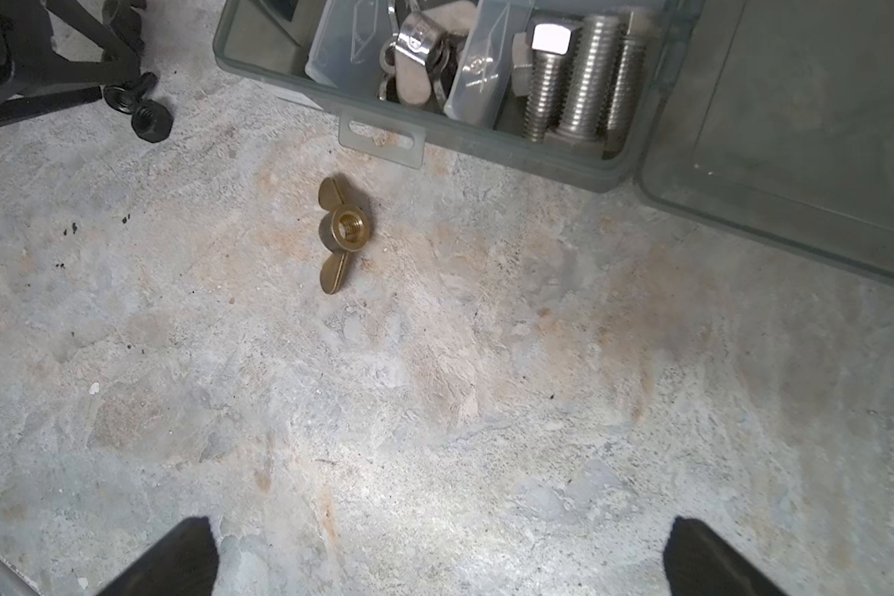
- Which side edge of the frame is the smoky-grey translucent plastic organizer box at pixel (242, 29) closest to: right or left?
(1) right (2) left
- (2) left
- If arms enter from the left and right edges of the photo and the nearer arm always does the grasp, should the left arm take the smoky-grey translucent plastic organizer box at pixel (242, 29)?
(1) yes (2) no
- (1) yes
